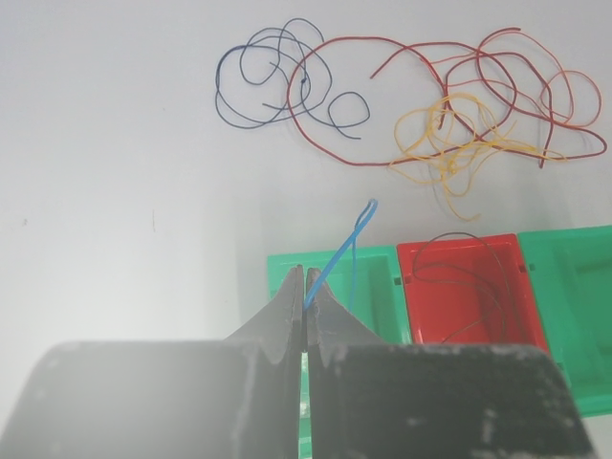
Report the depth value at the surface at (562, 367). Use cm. 32.6
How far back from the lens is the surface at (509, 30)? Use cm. 53.7
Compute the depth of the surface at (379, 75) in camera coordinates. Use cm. 49.8
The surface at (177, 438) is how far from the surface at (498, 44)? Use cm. 63.7
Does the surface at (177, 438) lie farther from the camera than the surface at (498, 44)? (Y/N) N
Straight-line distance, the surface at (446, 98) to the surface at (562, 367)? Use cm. 34.0
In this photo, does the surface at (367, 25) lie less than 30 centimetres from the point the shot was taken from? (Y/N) N
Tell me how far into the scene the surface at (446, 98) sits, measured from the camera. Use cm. 49.0
